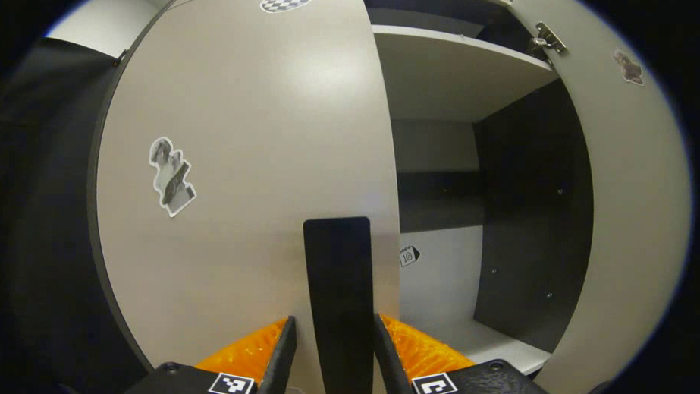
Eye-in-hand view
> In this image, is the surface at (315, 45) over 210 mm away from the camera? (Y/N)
N
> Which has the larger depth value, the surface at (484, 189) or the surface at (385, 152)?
surface at (484, 189)
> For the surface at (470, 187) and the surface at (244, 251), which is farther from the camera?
surface at (470, 187)
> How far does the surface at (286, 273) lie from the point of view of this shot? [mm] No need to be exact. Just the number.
135
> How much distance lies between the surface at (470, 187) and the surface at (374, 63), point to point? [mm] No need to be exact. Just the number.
362
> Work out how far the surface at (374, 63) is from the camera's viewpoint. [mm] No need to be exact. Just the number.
147
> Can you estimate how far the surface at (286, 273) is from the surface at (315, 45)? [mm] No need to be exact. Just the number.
181
